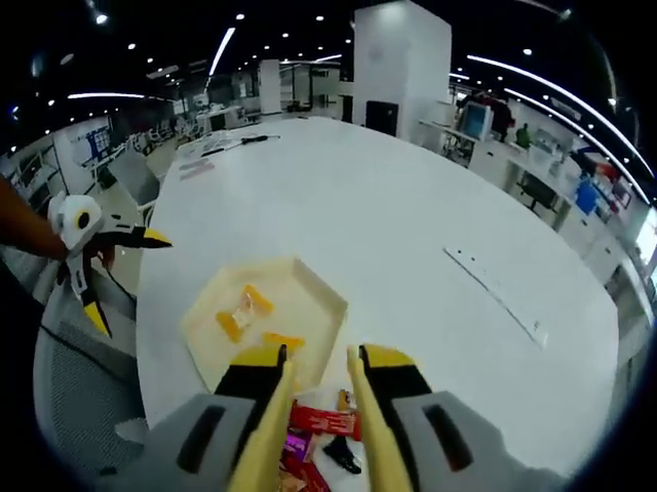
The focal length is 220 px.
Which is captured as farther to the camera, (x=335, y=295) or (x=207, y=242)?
(x=207, y=242)

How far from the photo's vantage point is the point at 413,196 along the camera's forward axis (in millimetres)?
538

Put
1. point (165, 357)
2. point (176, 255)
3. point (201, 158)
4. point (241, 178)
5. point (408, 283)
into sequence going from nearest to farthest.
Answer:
1. point (165, 357)
2. point (408, 283)
3. point (176, 255)
4. point (241, 178)
5. point (201, 158)

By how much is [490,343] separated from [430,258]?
0.628ft

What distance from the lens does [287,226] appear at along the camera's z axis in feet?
1.42

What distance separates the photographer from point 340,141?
920 millimetres

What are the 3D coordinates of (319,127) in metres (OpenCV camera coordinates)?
(-0.027, -0.773, 1.192)

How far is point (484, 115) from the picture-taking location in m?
1.34

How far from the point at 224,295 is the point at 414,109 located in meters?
2.98

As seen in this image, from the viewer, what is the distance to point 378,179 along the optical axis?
0.60m

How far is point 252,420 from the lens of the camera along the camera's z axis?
1.88 inches

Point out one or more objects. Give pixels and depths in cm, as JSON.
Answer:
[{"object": "long flat strip", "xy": [493, 292], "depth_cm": 30.0}]

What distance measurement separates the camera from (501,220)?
0.47 m

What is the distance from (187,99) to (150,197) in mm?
5647

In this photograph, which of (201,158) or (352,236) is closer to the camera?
(352,236)

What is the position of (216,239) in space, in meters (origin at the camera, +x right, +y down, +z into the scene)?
(-0.222, -0.024, 0.405)

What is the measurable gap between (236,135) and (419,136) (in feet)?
8.10

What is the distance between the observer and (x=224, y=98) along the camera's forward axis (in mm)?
4482
